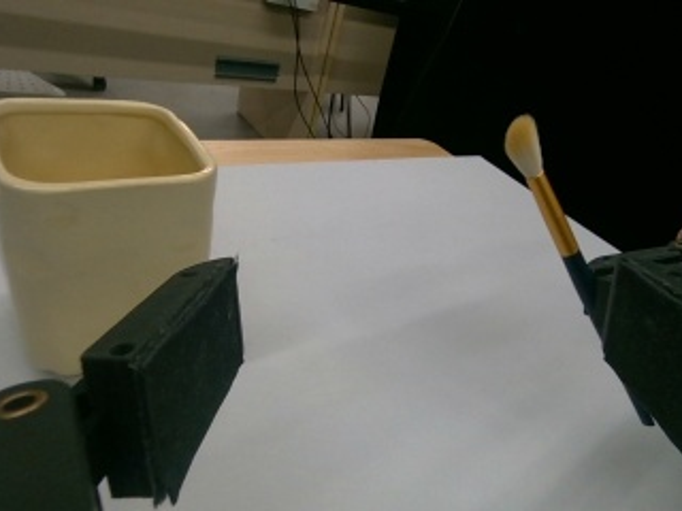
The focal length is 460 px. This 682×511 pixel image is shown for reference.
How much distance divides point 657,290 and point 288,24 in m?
1.558

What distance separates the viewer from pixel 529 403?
286 mm

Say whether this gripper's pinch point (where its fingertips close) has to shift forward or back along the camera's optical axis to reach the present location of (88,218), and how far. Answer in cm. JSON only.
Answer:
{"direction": "forward", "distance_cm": 6.9}

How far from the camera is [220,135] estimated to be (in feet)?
6.060

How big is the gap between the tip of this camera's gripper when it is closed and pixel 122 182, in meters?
0.128

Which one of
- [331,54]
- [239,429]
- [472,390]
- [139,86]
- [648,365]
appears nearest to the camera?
[648,365]

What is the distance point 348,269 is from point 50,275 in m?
0.207

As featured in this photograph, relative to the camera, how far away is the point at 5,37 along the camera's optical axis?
1.124 metres

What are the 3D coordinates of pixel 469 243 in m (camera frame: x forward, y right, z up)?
(0.438, 0.125, 0.011)

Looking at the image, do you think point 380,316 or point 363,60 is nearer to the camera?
point 380,316

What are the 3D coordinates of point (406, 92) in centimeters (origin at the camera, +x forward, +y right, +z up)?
(144.4, 20.7, 51.3)

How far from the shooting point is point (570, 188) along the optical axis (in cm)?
125.0

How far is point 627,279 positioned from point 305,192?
1.249 feet

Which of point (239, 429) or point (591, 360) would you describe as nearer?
point (239, 429)

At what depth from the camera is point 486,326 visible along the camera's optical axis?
1.117 feet

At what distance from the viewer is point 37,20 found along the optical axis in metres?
1.133

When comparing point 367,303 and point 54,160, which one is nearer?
point 54,160

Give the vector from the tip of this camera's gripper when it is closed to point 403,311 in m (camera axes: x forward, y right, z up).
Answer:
(0.220, 0.028, -0.033)

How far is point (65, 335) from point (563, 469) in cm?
26.4

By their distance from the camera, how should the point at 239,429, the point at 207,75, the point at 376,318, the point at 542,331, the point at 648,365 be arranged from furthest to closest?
the point at 207,75
the point at 542,331
the point at 376,318
the point at 239,429
the point at 648,365

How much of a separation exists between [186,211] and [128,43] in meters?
1.276

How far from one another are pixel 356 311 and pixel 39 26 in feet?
4.060

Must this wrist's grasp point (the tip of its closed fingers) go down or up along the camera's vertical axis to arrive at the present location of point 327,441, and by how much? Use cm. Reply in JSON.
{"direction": "down", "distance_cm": 8.7}

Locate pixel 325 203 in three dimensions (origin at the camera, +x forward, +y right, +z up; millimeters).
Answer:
(434, -14, 49)

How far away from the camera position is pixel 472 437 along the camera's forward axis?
256mm

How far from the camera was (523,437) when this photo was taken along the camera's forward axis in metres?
0.264

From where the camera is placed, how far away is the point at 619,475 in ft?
0.838
